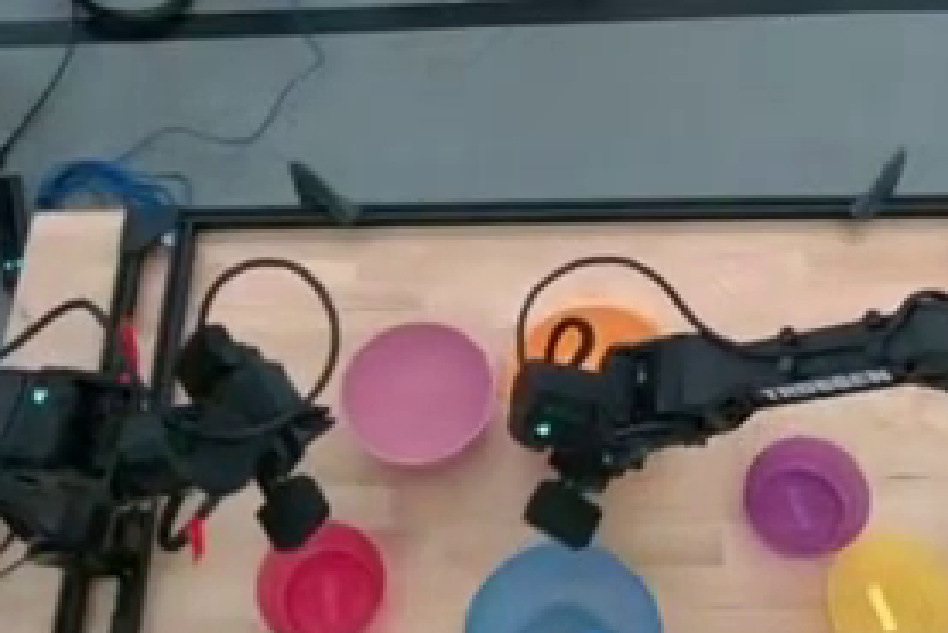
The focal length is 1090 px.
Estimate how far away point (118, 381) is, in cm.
74.7
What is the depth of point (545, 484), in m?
0.936
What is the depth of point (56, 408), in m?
0.721
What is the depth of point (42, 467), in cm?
71.7
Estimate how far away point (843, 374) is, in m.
0.737
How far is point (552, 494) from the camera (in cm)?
92.9
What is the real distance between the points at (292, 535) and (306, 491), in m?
0.036
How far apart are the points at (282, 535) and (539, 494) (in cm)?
21.9
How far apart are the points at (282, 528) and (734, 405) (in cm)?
35.3
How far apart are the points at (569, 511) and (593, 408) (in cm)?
13.1
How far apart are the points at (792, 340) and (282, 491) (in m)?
0.394
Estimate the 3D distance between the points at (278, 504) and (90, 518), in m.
0.204
